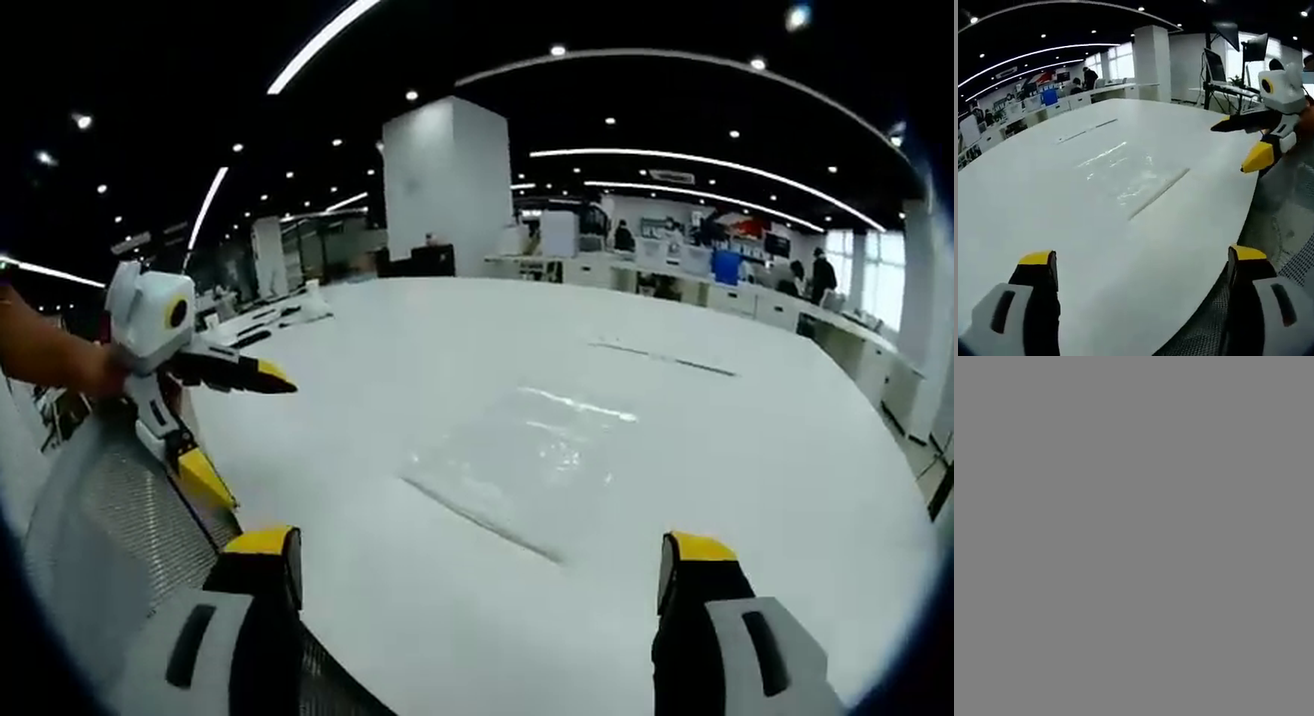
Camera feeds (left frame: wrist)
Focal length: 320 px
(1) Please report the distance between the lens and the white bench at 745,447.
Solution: 9.9 in
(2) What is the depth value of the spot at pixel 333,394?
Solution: 16.4 in
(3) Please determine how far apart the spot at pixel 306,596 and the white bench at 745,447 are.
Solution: 17.1 in
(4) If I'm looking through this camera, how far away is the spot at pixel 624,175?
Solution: 180.7 in
